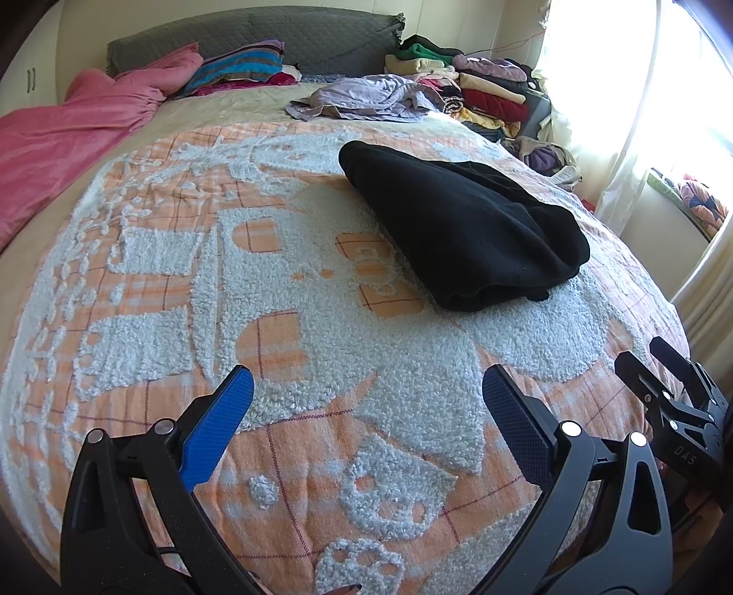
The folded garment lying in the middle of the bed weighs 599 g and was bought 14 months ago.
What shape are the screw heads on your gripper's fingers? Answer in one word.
Round
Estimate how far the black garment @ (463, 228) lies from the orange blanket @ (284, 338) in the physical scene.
roughly 0.144 m
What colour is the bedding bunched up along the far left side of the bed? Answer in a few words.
Pink
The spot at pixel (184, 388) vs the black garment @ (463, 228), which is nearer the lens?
the spot at pixel (184, 388)
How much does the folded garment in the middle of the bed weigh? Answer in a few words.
599 g
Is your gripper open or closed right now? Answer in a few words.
It is open
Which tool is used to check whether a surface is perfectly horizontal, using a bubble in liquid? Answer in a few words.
A spirit level
